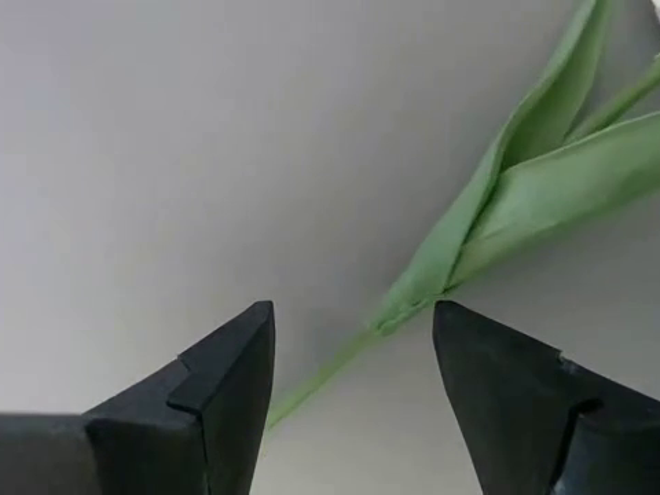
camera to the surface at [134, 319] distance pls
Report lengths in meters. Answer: 0.126
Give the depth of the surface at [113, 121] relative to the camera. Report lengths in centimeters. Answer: 11.9
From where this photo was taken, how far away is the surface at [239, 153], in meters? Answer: 0.118
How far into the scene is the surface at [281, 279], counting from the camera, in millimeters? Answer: 121
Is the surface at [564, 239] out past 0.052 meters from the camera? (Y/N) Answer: Y
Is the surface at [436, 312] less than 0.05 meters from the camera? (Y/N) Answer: N
